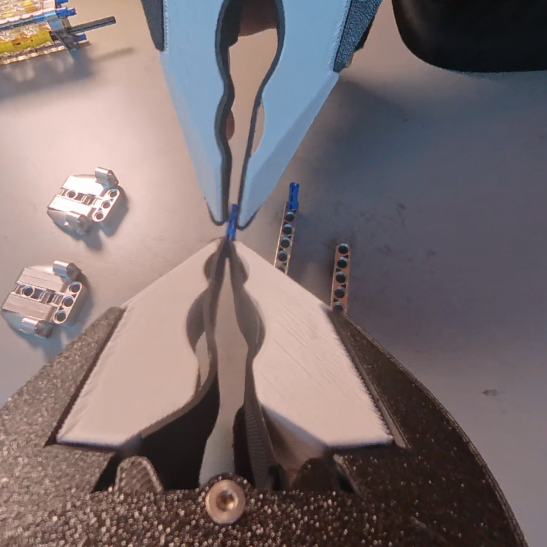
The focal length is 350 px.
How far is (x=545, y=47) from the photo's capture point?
0.238m

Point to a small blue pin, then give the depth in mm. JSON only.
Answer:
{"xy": [232, 221], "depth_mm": 148}

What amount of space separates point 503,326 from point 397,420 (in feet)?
0.430

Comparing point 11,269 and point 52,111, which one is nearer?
point 11,269

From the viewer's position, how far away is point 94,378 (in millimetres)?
72

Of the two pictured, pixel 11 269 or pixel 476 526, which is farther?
pixel 11 269

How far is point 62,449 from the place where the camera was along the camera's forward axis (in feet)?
0.190

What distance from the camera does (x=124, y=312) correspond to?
0.091 metres

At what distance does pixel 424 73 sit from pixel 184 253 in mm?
201

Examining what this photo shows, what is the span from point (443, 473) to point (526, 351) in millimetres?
135

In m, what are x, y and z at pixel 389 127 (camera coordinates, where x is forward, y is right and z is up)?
(0.228, 0.069, 0.090)

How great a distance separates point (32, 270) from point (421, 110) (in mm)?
250

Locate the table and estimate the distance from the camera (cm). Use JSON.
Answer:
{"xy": [468, 226], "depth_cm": 19.8}

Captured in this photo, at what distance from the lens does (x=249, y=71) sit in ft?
0.819

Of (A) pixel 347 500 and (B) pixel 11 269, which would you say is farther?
(B) pixel 11 269

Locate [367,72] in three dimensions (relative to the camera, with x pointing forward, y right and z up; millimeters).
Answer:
(249, 61, 136)

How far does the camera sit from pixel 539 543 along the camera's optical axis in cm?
13.8

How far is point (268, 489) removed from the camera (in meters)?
0.141

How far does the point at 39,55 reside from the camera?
0.846 ft
